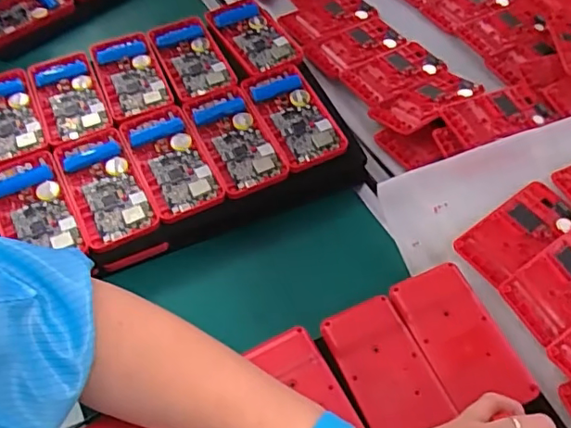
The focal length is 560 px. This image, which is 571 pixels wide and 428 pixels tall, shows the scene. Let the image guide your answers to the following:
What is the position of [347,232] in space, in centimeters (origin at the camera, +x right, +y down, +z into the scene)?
(5.8, 1.7, 52.4)

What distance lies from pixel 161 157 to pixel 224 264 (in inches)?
4.49

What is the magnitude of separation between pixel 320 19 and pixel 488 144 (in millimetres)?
258

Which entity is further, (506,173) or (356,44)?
(356,44)

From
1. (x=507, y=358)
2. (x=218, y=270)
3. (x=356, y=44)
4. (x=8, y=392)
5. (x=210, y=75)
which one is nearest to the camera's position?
(x=8, y=392)

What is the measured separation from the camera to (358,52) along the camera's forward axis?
2.089 feet

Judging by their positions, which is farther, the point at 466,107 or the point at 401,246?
the point at 466,107

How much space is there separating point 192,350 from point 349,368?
0.13 m

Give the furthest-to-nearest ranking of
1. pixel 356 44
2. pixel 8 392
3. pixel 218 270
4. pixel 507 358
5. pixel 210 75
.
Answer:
pixel 356 44, pixel 210 75, pixel 218 270, pixel 507 358, pixel 8 392

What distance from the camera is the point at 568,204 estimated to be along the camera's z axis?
1.691 ft

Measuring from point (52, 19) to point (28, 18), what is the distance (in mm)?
26

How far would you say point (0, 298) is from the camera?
309 millimetres

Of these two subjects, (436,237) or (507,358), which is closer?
(507,358)

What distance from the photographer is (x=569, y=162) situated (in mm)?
543

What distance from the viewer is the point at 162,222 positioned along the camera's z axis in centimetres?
47.9

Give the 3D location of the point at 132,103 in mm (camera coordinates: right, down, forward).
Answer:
(-150, -108, 548)

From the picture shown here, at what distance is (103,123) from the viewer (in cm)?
53.1

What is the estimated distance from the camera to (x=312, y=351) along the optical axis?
16.98 inches

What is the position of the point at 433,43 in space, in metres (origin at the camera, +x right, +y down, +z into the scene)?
(0.173, -0.201, 0.657)

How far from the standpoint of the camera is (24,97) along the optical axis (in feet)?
1.80

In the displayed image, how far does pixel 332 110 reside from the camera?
0.55 m

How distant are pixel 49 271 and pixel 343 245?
0.26 metres

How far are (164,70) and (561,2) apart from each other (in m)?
0.50
